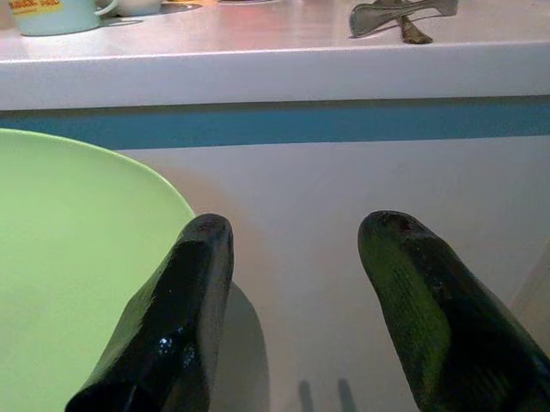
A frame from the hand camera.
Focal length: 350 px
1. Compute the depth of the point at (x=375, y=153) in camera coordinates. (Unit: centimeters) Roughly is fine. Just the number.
28
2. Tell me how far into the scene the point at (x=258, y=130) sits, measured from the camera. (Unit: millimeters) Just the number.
273
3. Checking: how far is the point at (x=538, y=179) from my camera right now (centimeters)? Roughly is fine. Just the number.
30
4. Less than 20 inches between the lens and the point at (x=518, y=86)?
yes
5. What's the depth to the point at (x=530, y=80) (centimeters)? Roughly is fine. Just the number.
23
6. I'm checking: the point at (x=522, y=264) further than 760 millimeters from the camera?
no
